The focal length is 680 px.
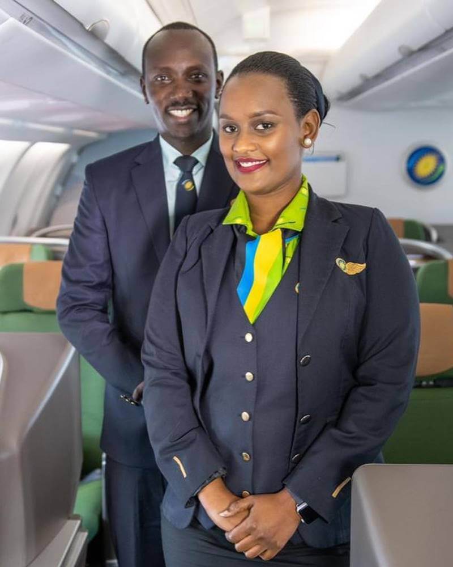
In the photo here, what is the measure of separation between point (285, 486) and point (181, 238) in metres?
0.57

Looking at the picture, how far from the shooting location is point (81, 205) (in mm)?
1866

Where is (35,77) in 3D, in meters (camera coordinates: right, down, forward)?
(-0.93, -1.00, 3.29)

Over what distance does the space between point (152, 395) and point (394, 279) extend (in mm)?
568

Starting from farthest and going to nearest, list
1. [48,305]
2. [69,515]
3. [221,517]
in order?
[48,305] → [69,515] → [221,517]

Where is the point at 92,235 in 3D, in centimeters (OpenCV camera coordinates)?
(-36, -13, 183)

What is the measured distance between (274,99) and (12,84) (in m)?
2.31

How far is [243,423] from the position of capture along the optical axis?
1.40m

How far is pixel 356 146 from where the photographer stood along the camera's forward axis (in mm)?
9320

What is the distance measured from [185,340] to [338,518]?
491mm

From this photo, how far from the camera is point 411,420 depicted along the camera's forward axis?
2486 millimetres

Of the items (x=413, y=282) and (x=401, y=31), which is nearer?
(x=413, y=282)

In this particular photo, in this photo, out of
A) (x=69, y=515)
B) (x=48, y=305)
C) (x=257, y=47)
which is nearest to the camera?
(x=69, y=515)

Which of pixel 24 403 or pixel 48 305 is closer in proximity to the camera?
pixel 24 403

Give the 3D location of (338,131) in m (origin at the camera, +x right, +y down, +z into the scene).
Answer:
(1.55, -2.09, 9.34)

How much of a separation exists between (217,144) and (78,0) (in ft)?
3.42

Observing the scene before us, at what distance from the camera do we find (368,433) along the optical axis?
1.38m

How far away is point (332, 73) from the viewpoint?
7.36m

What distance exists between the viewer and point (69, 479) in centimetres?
175

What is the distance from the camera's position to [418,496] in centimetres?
75

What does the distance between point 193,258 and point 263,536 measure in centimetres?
59

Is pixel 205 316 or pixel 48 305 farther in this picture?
pixel 48 305

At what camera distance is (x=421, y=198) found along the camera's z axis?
9.34 m
